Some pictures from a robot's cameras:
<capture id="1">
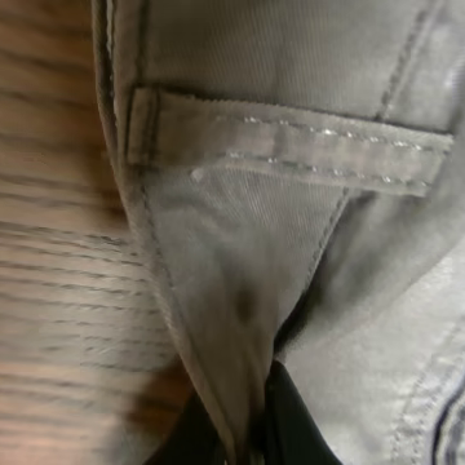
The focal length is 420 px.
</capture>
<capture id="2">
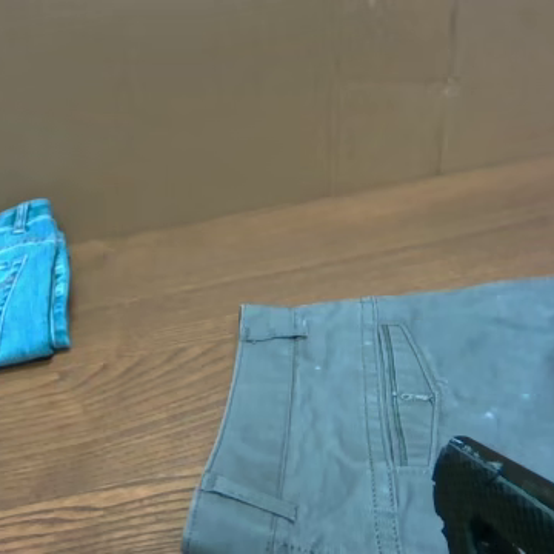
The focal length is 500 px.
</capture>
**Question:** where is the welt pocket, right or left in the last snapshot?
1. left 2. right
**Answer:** 2

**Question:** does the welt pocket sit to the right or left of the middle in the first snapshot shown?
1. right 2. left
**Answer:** 1

